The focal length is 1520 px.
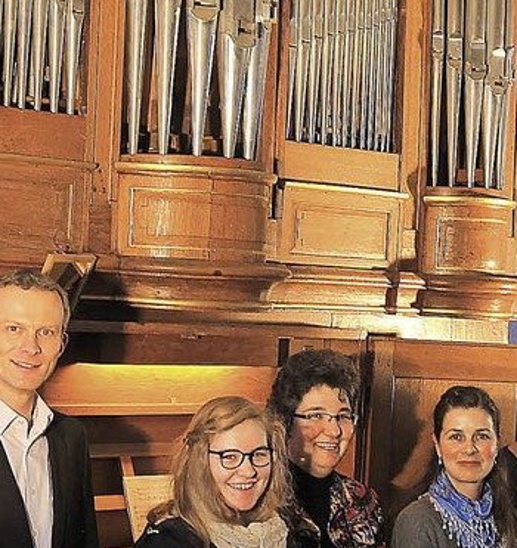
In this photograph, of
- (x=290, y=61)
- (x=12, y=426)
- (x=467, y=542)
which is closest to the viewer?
(x=12, y=426)

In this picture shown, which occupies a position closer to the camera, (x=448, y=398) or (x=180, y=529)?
(x=180, y=529)

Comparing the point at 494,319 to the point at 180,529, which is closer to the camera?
the point at 180,529

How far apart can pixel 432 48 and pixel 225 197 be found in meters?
1.06

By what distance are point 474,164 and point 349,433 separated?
5.12 feet

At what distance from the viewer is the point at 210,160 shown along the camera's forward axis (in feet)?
15.8

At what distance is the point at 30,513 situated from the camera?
3.56m

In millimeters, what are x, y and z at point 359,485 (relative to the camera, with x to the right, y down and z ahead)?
(287, 599, 4287)

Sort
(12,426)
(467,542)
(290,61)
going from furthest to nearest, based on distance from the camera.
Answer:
(290,61) > (467,542) > (12,426)

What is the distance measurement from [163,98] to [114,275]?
1.88 ft

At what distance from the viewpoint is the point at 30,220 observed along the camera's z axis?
464 cm

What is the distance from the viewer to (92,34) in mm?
4732

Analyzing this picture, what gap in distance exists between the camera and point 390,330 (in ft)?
17.8

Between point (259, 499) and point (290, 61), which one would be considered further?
point (290, 61)

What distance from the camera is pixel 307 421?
4.22 m

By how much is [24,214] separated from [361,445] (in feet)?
4.26

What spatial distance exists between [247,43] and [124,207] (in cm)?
66

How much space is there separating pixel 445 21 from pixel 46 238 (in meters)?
1.70

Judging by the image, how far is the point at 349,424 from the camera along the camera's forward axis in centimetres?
424

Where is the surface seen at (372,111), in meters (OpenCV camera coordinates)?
(0.40, -0.56, 5.26)

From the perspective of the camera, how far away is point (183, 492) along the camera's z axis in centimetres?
373

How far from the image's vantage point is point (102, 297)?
4.81 metres

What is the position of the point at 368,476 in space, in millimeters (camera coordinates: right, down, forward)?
(357, 658, 4915)
